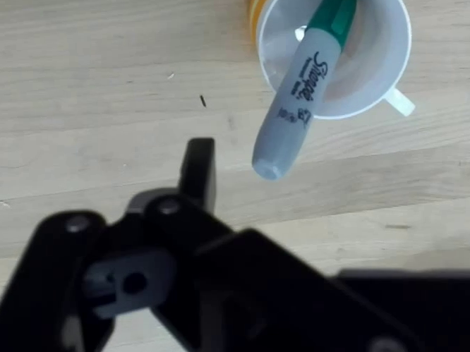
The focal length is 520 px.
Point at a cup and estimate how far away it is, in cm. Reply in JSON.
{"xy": [358, 74], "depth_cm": 27.3}
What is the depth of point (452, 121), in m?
0.356
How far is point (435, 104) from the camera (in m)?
0.350
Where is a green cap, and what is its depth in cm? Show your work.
Position in the image: (332, 17)
Edges: (321, 2), (352, 19)
Size in pixels = √((352 - 321)² + (19 - 2)²) = 35 px
Actual size ≈ 1.9 cm
Depth = focal length · actual size / size in pixels = 520 · 1.9 / 35 = 28.2 cm
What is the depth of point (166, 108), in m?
0.327
